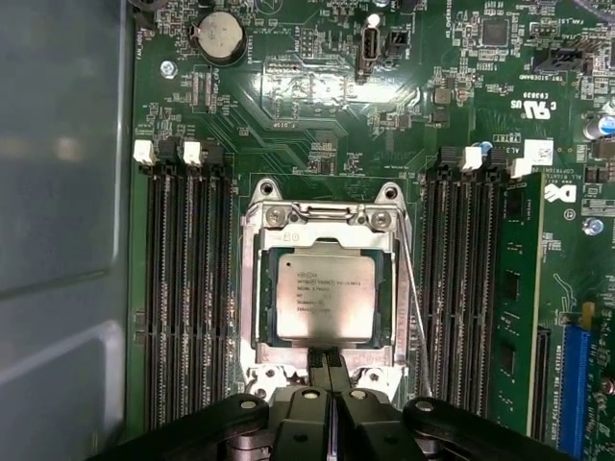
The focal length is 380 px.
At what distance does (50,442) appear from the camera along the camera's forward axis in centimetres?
13.6

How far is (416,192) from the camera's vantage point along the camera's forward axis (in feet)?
0.568

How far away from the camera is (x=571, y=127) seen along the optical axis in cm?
17.2

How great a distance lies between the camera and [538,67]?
0.554 ft

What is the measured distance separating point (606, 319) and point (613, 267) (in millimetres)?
32

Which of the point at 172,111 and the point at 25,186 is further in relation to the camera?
the point at 172,111

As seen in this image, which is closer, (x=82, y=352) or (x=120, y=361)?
(x=82, y=352)

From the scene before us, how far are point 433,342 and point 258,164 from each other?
4.50 inches

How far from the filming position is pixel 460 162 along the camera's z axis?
16.0 centimetres

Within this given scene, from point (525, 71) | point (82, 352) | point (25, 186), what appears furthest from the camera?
point (525, 71)

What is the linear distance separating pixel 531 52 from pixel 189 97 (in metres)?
0.157

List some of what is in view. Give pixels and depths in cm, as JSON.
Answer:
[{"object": "cpu", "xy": [326, 297], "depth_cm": 16.7}, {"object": "green memory module", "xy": [515, 289], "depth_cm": 15.5}, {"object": "green motherboard", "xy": [317, 87], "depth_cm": 17.2}]

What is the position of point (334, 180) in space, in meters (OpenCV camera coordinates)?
(0.013, -0.026, 0.174)

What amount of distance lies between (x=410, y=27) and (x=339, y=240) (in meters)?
0.102

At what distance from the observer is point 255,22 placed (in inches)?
6.76

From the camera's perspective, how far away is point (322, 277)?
0.548ft

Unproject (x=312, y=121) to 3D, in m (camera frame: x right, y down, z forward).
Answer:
(0.003, -0.053, 0.173)

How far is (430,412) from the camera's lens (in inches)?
3.99
